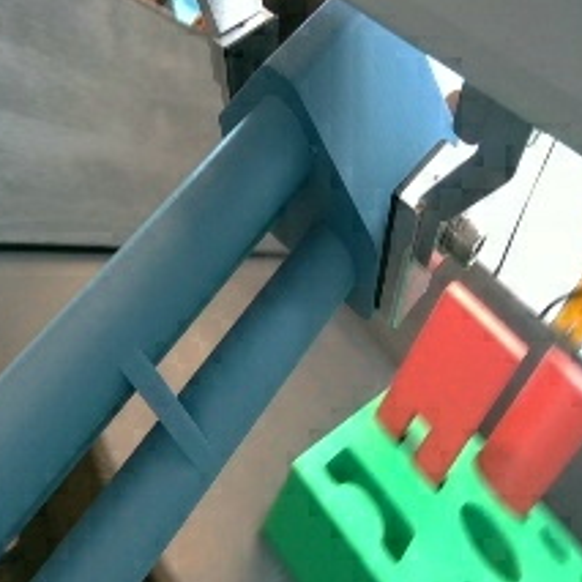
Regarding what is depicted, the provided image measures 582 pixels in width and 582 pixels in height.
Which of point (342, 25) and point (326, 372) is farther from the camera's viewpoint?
point (326, 372)

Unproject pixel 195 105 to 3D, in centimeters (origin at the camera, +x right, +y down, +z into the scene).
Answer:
(-11.3, -16.5, 50.7)

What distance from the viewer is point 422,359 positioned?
0.32 m

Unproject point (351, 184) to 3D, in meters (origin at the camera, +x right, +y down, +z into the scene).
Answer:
(0.017, -0.022, 0.118)

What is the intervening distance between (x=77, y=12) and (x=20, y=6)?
52mm

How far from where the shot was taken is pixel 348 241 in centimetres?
13.1

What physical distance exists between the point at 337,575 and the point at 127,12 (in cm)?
44.4

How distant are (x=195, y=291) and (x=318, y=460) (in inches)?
7.67

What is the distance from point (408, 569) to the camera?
251mm

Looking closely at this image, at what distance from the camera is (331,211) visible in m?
0.13

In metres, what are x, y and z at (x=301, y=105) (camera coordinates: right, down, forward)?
(0.003, -0.037, 0.113)

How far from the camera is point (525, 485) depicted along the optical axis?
34.8cm

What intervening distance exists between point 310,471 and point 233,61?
189mm

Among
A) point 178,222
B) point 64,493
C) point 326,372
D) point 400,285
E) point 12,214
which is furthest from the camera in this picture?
point 326,372

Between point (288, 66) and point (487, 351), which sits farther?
point (487, 351)

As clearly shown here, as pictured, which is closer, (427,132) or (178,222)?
(178,222)

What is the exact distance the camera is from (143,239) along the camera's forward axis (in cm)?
10.3

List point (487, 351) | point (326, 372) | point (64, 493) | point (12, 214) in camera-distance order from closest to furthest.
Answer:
point (64, 493)
point (487, 351)
point (12, 214)
point (326, 372)

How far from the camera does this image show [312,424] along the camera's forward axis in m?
0.39

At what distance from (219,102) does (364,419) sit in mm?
359

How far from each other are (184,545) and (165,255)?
19.2 cm

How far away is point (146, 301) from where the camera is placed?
9.8 cm

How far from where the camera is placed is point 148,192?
438 mm
